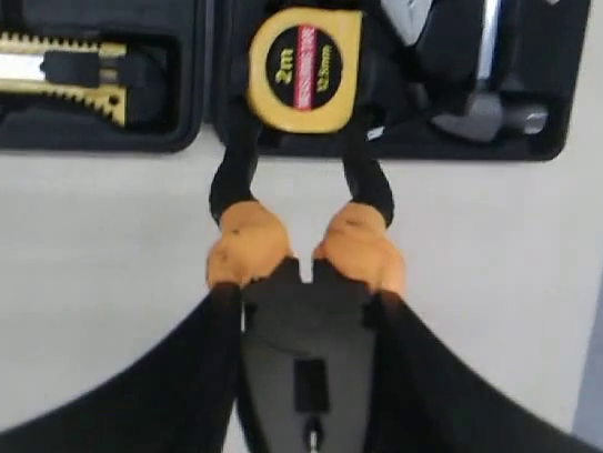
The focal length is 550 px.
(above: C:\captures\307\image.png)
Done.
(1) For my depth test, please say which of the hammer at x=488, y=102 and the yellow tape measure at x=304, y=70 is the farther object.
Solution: the hammer
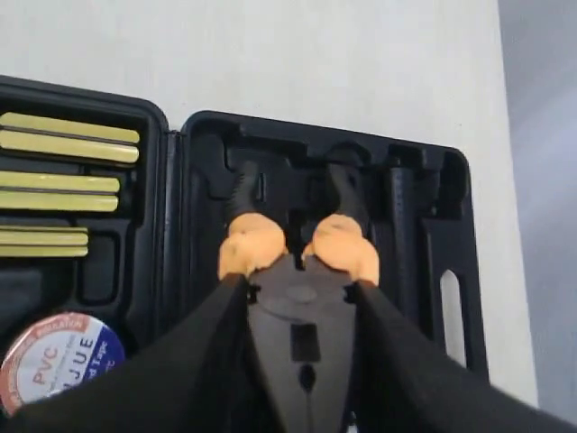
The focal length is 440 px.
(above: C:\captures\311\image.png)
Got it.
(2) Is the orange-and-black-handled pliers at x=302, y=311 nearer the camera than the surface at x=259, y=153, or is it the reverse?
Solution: the orange-and-black-handled pliers at x=302, y=311
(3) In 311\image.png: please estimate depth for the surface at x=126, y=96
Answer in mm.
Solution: approximately 232 millimeters
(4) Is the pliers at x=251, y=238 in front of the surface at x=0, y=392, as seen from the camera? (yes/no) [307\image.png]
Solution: yes
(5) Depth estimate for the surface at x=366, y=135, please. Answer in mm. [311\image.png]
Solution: approximately 298 millimeters
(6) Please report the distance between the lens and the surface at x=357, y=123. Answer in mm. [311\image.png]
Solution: approximately 324 millimeters
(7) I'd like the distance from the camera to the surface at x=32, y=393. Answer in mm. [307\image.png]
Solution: approximately 287 millimeters
